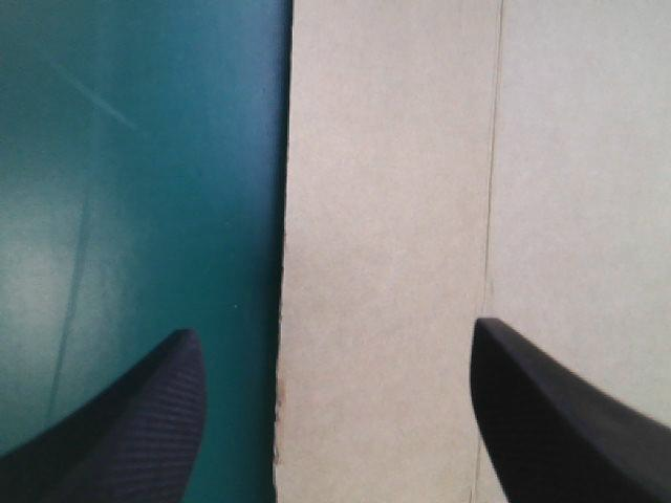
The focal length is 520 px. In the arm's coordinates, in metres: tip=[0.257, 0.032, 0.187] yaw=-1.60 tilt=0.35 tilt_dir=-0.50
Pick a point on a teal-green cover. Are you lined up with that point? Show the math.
Teal-green cover: pixel (137, 157)
Going straight down, the gripper lands at: (292, 284)
Offset right in the picture ≈ -0.065 m
Offset up in the picture ≈ 0.059 m
Picture right, in the arm's axes = (cos(yaw), sin(yaw)) = (cos(-1.60), sin(-1.60)) = (-0.029, -1.000)
Picture up, in the arm's axes = (-sin(yaw), cos(yaw)) = (1.000, -0.029)
Move = offset right × picture right + offset up × picture up = -0.065 × (-0.029, -1.000) + 0.059 × (1.000, -0.029) = (0.061, 0.063) m
Goal = tip + move = (0.257, 0.032) + (0.061, 0.063) = (0.318, 0.095) m
Length of the move = √(0.061² + 0.063²) = 0.088 m
Lined up (within 0.02 m)? 0.088 ≥ 0.02, so no
